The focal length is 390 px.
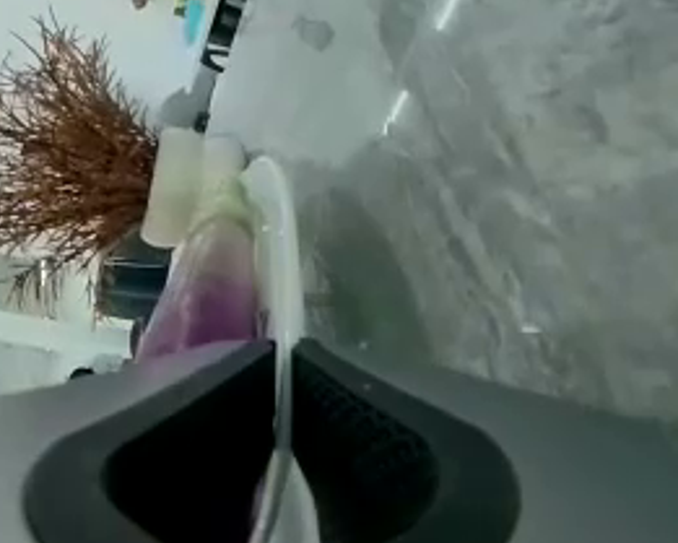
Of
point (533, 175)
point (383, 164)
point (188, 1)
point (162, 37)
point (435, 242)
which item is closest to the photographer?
point (533, 175)

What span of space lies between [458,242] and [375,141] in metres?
0.065

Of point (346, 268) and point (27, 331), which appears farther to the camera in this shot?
point (27, 331)

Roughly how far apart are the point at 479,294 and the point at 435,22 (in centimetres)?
10.1

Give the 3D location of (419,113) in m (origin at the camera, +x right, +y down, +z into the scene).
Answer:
(0.031, -0.057, 0.137)

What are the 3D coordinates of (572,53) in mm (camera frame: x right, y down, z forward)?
(62, -51, 83)

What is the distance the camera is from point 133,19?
2.240m

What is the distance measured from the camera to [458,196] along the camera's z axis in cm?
12.0

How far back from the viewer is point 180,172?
28.4 centimetres

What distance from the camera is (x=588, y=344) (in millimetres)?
84

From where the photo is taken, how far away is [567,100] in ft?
0.283

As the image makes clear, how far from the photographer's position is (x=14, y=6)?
6.151 ft

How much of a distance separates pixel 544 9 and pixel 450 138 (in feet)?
0.162

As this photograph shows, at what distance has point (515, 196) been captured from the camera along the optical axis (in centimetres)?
10.2

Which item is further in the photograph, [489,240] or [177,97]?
[177,97]

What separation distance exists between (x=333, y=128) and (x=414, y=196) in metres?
0.080

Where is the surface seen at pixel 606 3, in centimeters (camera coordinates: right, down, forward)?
(6.9, -6.0, 7.3)

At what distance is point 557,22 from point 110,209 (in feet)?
1.003

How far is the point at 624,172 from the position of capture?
76 millimetres

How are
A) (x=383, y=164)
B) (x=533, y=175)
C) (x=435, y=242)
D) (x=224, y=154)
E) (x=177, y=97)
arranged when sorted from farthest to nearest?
1. (x=177, y=97)
2. (x=224, y=154)
3. (x=383, y=164)
4. (x=435, y=242)
5. (x=533, y=175)

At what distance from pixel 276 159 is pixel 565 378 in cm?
22.8

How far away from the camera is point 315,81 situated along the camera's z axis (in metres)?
0.222

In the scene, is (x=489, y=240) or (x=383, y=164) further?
(x=383, y=164)
